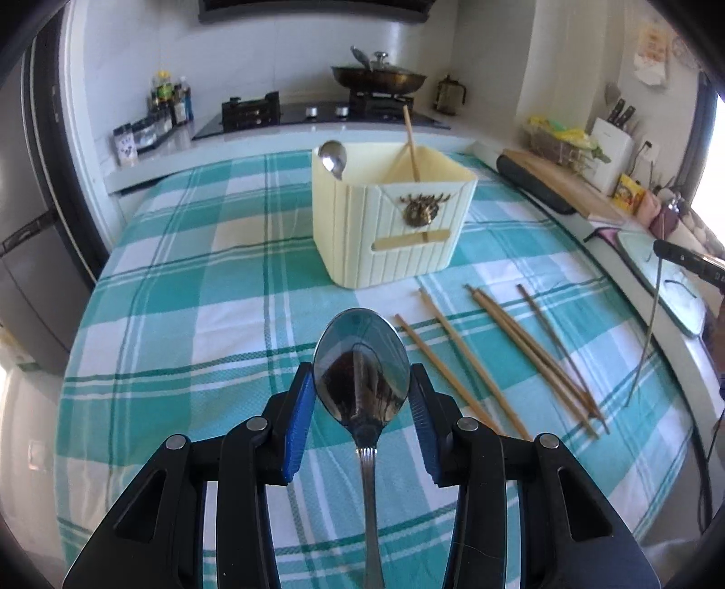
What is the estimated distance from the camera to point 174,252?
334 mm

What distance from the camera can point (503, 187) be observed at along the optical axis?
569 millimetres

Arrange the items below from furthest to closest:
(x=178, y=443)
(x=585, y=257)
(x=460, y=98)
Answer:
1. (x=460, y=98)
2. (x=585, y=257)
3. (x=178, y=443)

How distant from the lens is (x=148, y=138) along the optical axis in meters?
0.51

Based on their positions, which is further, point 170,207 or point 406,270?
point 170,207

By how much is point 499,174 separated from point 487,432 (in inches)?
29.44

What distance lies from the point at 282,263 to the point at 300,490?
0.828 feet

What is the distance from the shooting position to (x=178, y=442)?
64mm

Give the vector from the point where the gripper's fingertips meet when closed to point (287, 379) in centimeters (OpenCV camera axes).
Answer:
(-6.2, 3.4, 9.9)

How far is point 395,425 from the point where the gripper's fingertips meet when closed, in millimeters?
111

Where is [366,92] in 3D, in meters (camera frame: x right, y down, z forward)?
(0.020, -0.654, 0.705)

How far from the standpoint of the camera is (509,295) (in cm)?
32.6

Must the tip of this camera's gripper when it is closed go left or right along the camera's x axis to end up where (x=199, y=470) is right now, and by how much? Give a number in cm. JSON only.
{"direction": "left", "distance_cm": 4.8}

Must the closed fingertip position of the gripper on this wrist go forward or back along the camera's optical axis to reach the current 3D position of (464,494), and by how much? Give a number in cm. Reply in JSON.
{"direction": "back", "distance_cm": 7.7}

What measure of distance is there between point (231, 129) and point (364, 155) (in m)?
0.52

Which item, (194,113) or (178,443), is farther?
(194,113)

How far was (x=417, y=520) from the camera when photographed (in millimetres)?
157

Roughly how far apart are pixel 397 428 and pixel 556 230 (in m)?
0.51

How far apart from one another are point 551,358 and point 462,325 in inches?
4.53

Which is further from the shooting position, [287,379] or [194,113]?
[194,113]

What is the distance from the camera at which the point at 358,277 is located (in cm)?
29.6

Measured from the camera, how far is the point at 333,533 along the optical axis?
0.484ft

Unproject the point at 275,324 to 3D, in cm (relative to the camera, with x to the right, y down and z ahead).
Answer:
(-8.4, 2.5, 26.9)

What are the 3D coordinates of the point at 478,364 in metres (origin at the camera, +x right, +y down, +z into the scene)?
(0.114, 0.062, 0.247)

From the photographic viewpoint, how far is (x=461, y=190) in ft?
0.83

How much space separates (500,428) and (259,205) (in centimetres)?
45.2

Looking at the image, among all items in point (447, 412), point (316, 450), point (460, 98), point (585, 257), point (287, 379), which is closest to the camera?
point (447, 412)
